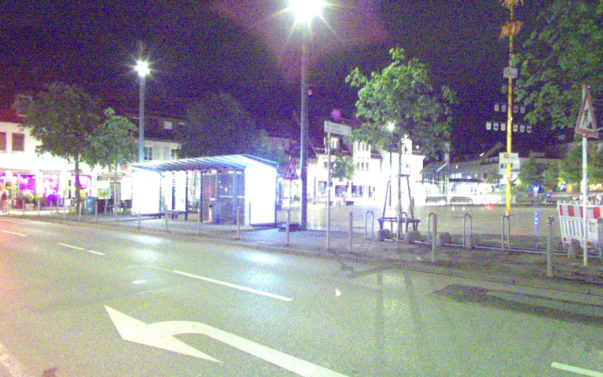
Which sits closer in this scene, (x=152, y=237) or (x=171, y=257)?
(x=171, y=257)

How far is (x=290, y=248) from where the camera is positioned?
10.3 metres

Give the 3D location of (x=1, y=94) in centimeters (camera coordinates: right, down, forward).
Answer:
(-2536, -773, 3516)

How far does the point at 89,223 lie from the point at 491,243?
1732 cm

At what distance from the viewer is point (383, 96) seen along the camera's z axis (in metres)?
11.6

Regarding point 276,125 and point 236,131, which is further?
point 276,125

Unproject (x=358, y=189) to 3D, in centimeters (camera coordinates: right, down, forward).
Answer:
(878, 10, 6233)

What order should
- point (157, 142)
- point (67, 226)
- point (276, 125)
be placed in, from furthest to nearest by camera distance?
point (276, 125), point (157, 142), point (67, 226)

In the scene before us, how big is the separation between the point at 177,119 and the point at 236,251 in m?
35.5

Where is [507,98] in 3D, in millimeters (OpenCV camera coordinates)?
(11505, -4861, 22608)

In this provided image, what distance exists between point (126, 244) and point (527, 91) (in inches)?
418

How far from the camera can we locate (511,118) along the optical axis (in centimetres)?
2275

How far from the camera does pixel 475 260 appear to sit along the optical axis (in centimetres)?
802

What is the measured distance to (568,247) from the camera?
9263 mm

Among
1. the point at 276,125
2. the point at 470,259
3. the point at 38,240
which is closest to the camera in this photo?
the point at 470,259

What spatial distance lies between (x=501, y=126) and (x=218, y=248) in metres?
18.5

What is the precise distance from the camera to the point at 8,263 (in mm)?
8447

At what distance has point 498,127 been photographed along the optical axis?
74.2 ft

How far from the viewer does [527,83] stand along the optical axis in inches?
329

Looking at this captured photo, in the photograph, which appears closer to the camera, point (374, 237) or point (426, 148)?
point (374, 237)

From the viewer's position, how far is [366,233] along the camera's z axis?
13272mm

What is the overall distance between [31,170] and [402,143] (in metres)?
33.9

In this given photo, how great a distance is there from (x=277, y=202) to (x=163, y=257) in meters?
6.76
